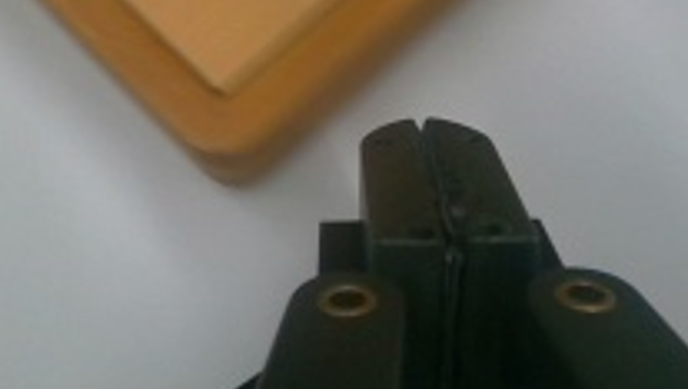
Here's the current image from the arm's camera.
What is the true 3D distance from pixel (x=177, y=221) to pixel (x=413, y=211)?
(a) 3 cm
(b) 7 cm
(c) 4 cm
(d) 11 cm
b
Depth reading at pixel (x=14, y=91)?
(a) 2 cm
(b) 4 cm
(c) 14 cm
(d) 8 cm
c
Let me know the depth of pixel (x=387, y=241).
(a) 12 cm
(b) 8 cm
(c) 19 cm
b
